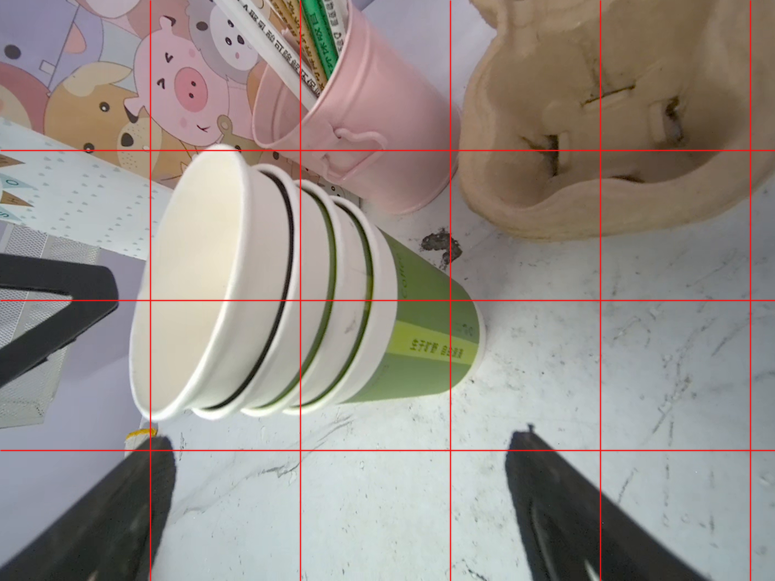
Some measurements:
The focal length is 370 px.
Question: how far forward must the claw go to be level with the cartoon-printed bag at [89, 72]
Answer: 134 mm.

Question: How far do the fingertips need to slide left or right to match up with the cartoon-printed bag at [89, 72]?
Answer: Roughly 117 mm to the left.

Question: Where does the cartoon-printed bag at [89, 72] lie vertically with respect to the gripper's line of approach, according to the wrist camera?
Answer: 76 mm up relative to the gripper axis.

